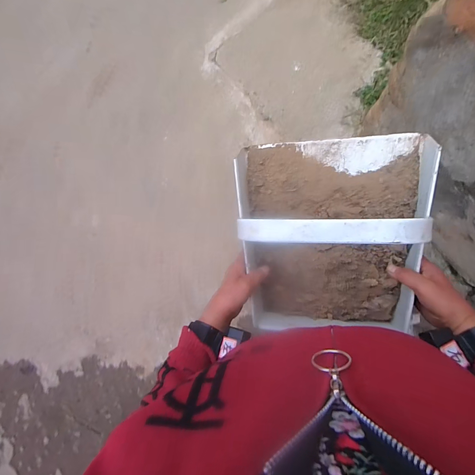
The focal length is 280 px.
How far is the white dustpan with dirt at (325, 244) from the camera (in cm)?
40.8
